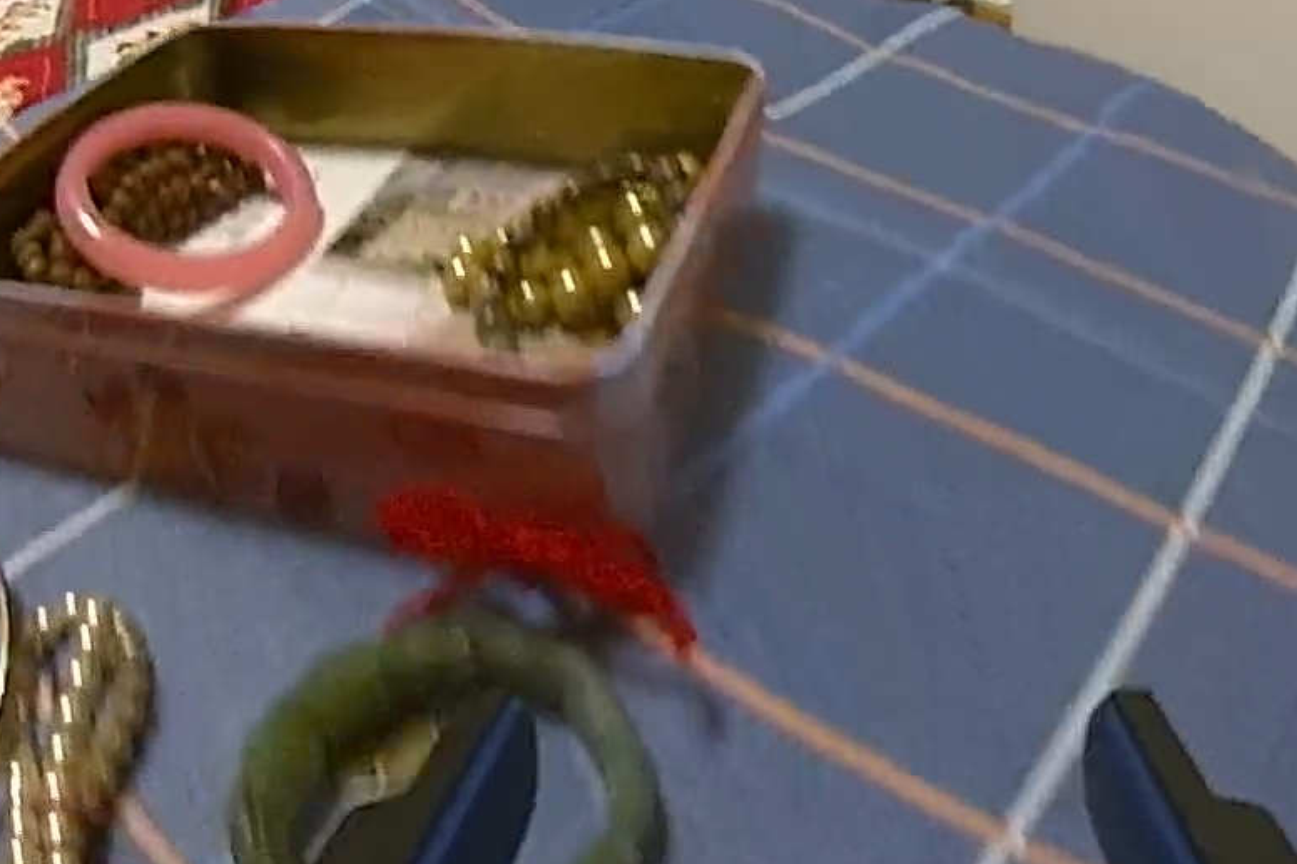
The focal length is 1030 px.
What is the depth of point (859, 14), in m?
0.418
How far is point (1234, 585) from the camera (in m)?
0.203
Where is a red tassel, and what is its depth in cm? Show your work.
Location: (445, 530)
Edge pixels: (388, 540), (669, 587)
Span in the image = √((669 - 388)² + (587 - 540)²) = 285 px
Actual span ≈ 5.0 cm
Depth = focal length × actual span / span in the image = 1030 × 5.0 / 285 = 18.1 cm
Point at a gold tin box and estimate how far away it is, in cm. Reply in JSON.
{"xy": [111, 386], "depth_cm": 17.5}
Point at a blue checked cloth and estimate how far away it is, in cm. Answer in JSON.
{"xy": [1067, 395], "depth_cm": 24.8}
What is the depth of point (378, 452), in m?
0.174
